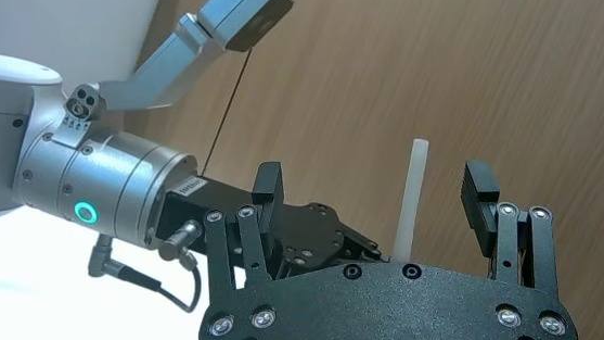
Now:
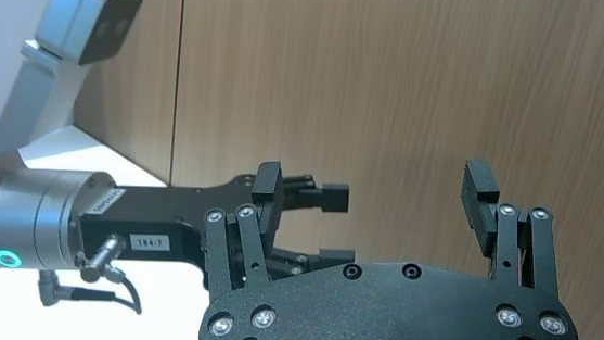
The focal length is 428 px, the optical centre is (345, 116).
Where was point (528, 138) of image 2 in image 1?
[565, 244]
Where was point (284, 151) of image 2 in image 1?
[315, 198]
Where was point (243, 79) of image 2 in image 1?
[292, 121]
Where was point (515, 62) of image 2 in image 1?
[565, 167]
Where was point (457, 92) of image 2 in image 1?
[501, 182]
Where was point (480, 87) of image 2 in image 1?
[526, 183]
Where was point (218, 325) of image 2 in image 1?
on the gripper
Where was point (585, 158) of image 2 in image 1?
out of view
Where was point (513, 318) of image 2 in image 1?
on the gripper
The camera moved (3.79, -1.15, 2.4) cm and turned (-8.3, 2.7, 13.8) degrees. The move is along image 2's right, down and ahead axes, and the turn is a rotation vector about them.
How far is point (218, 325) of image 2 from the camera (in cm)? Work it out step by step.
Same point in image 1: it moves with the camera, so can't triangulate
Depth by eye ~ 10.9 cm
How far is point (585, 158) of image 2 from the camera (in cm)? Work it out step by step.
Same point in image 1: out of view, so can't triangulate
Depth by eye ~ 42.9 cm
